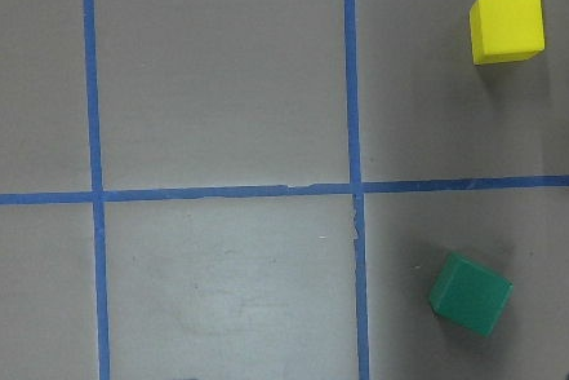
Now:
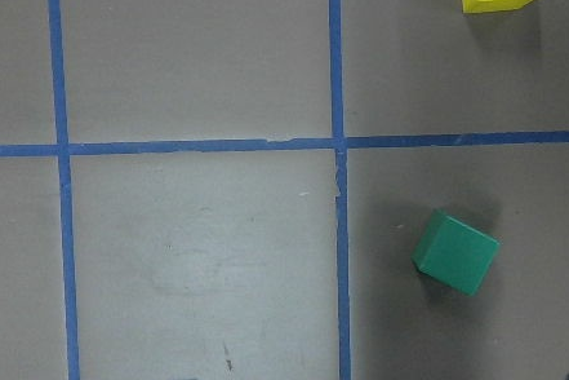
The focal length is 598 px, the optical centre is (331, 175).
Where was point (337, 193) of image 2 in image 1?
[355, 236]
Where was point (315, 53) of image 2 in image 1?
[333, 104]
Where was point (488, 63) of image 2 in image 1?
[499, 111]
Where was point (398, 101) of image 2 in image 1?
[412, 148]
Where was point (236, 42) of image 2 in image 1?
[259, 94]
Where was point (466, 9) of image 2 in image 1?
[476, 61]
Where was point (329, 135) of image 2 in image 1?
[347, 180]
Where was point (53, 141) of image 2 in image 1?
[89, 188]
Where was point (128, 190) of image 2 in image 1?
[158, 234]
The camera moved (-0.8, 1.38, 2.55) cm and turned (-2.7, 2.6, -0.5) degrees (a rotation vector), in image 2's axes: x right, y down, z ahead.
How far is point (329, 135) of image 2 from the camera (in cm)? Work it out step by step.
Same point in image 1: (347, 180)
Lens distortion: small
Corrected for the turn = (347, 180) rotated by (2.7, -2.6, 0.5) degrees = (320, 152)
Disparity in y = 152 − 135 = 17 px
Pixels from centre = 152 − 175 = -23 px
Depth = (focal length × move down − pixels from centre × move ahead) / disparity = (598 × 1.38 − (-23) × 2.55) / 17 = (825.24 − (-58.65)) / 17 = 883.89 / 17 = 52.0 cm
